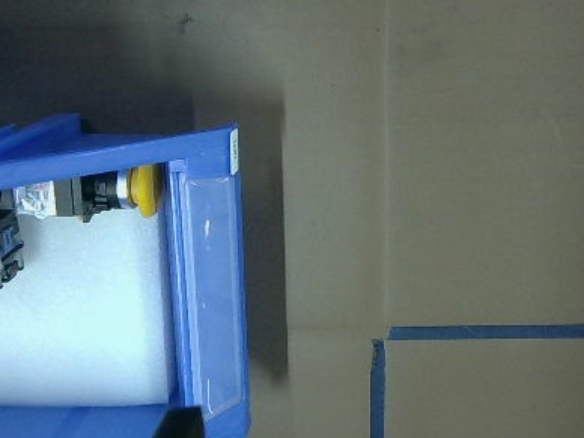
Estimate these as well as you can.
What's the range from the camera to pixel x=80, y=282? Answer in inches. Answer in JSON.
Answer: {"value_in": 18.4}
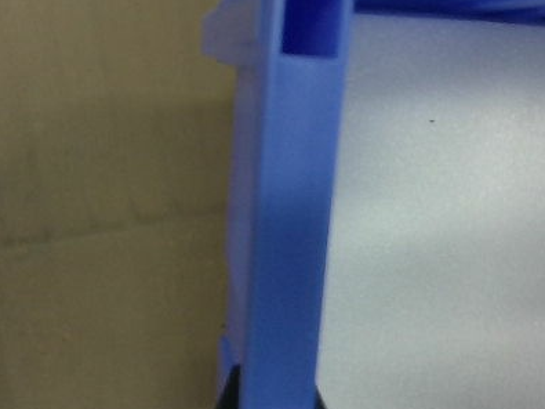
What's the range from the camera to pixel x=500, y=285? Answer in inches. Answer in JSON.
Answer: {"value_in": 9.6}
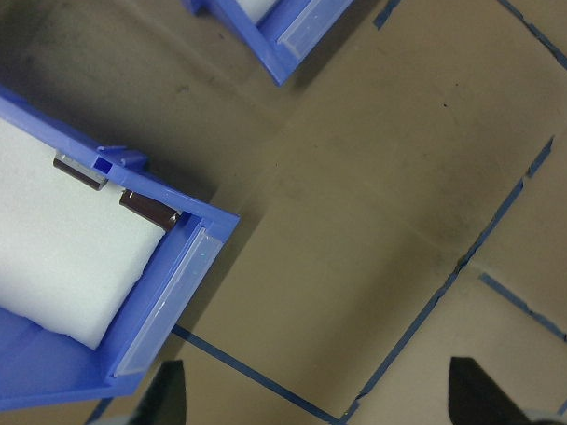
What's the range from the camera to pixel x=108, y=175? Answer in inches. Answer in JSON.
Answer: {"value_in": 11.5}
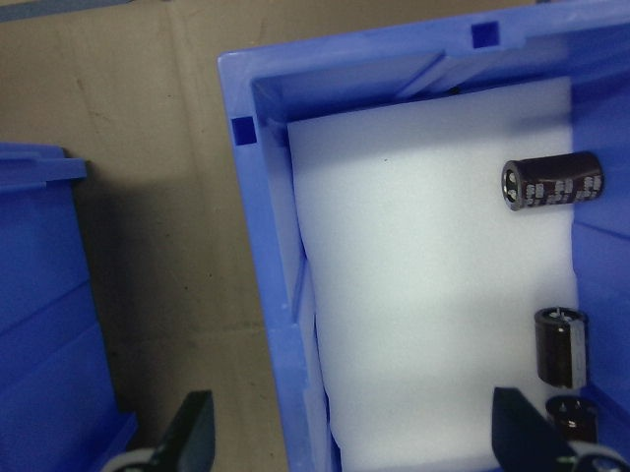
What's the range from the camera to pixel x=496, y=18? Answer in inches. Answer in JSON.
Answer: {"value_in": 6.6}
